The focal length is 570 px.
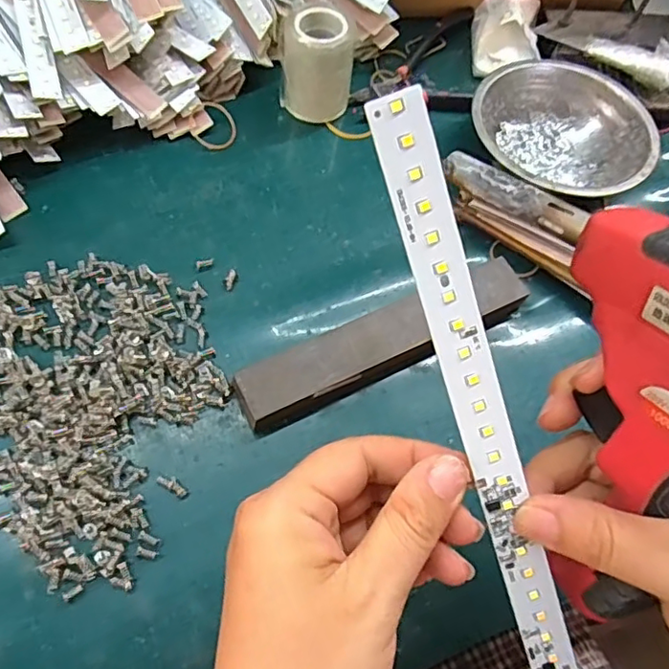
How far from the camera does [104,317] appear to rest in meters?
0.345

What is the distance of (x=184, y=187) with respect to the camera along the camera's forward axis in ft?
1.312

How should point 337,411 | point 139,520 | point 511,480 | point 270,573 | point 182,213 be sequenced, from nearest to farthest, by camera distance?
point 270,573 → point 511,480 → point 139,520 → point 337,411 → point 182,213

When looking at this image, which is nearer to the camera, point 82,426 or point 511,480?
point 511,480

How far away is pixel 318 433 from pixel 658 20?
0.448 metres

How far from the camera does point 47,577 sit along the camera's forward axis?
0.280 metres

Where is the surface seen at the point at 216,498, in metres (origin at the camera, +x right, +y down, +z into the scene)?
(-0.065, 0.091, 0.314)

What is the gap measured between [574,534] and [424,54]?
1.364ft

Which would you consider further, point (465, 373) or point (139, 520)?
point (139, 520)

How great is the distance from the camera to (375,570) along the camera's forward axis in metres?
0.180

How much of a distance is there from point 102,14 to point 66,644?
0.363 metres

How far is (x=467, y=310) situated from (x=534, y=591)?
11.2cm

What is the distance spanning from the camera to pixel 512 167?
384 mm

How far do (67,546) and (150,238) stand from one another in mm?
194

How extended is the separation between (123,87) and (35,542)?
0.291 metres

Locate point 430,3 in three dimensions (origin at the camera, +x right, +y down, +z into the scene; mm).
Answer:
(82, -284, 503)

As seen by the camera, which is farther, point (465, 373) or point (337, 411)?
point (337, 411)

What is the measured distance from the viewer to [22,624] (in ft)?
0.897

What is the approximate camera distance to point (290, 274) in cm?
37.9

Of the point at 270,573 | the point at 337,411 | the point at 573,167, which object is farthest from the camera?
the point at 573,167

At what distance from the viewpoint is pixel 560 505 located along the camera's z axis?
20.0 cm

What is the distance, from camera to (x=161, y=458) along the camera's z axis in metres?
0.316

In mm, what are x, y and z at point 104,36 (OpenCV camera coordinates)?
(-146, -188, 362)
